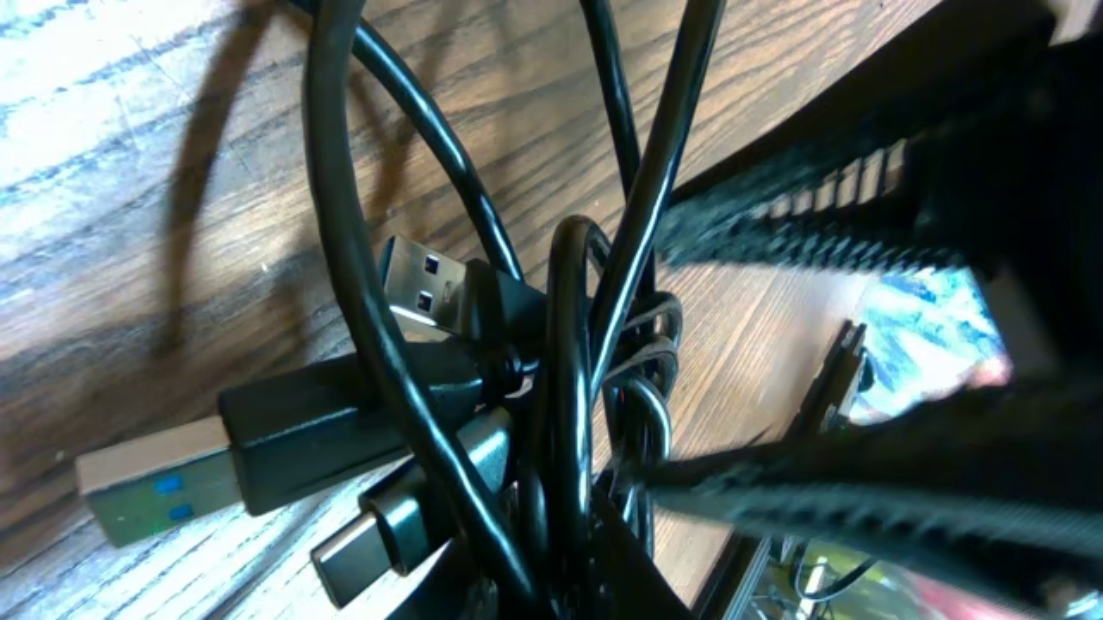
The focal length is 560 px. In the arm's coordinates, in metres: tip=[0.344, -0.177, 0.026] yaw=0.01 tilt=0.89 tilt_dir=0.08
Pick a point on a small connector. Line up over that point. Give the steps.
Small connector: pixel (155, 481)
Going straight down, the gripper lands at: (404, 422)
Gap right in the picture ≈ -0.048 m
Gap up in the picture ≈ 0.028 m (measured parallel to the ground, though from here the point appears below the landing spot)
Picture right, in the arm's axes = (cos(yaw), sin(yaw)) = (cos(0.01), sin(0.01)) = (1.000, 0.010)
Picture up, in the arm's axes = (-sin(yaw), cos(yaw)) = (-0.010, 1.000)
Move = gap right × picture right + gap up × picture up = -0.048 × (1.000, 0.010) + 0.028 × (-0.010, 1.000) = (-0.048, 0.028) m
Target = tip + move = (0.344, -0.177) + (-0.048, 0.028) = (0.296, -0.149) m
Distance to move = √((-0.048)² + 0.028²) = 0.056 m
Already lined up (within 0.02 m)? 0.056 ≥ 0.02, so no
